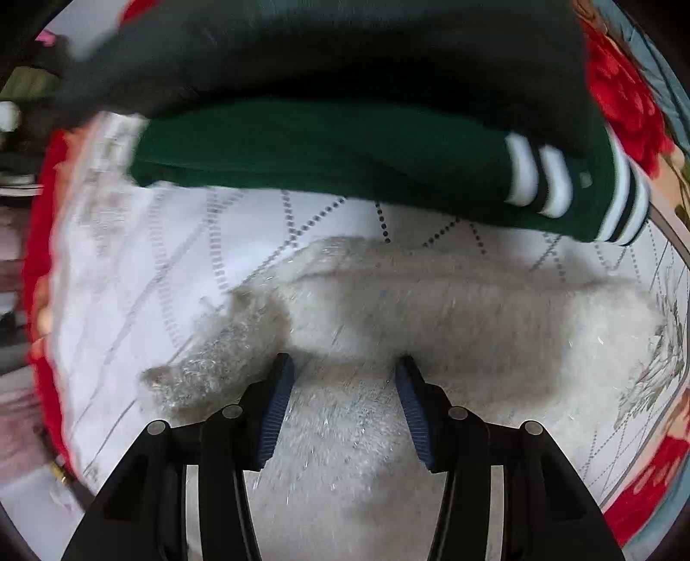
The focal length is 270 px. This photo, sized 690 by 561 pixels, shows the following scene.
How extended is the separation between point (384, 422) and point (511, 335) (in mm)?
71

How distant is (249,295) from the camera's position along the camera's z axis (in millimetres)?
121

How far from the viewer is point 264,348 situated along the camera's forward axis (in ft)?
0.375

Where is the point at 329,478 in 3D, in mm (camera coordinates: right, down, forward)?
(-7, 89, 105)

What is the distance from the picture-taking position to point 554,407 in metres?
0.097

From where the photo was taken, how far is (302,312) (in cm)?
11.2

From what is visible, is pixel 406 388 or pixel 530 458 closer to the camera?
pixel 530 458

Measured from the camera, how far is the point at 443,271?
0.355ft

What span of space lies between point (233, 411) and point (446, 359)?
0.286 ft

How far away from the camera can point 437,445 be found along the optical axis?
0.063 meters

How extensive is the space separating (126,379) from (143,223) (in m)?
0.127

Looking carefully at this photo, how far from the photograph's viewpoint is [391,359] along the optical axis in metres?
0.109

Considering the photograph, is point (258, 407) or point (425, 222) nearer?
point (258, 407)

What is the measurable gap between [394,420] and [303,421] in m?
0.040

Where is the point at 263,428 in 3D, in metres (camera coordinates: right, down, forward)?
(-0.024, 0.040, 0.068)

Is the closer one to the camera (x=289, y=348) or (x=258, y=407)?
(x=258, y=407)

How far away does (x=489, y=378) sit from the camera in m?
0.105

